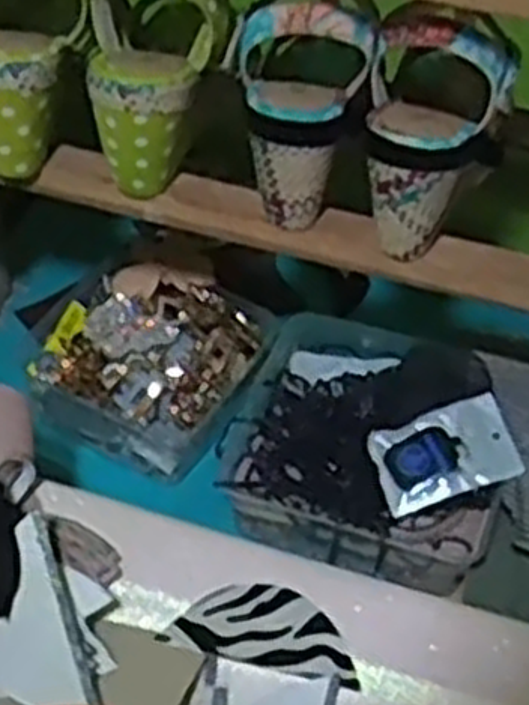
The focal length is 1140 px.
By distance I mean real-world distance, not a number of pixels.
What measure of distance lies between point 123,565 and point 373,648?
0.506 ft

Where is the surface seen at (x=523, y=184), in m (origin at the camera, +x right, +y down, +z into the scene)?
(0.231, -0.149, 1.021)

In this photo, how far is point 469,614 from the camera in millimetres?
657

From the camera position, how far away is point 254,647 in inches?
25.28

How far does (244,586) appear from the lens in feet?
2.171

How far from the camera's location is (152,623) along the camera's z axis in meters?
0.655

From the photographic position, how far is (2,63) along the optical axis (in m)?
0.658

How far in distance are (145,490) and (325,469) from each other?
0.157 meters

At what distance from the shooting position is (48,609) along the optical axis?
1.939 ft

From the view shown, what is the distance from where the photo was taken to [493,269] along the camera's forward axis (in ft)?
2.293

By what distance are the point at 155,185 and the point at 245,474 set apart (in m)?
0.227

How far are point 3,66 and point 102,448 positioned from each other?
13.00 inches

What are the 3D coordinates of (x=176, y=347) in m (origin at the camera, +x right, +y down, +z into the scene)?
(-0.068, -0.003, 0.884)

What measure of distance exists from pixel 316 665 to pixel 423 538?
20.6 cm

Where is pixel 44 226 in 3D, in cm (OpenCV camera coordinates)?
(-18.9, -10.7, 97.8)

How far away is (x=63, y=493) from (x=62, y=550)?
6.1 cm

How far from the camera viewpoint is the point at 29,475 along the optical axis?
67.1 cm

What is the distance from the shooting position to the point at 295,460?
834 mm
